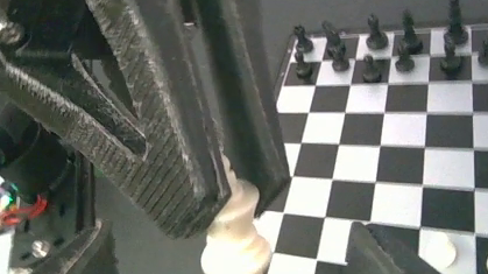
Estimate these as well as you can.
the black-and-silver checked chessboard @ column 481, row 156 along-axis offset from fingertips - 19.1 centimeters
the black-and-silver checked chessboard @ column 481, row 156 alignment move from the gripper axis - right 17.4 centimeters, down 10.5 centimeters
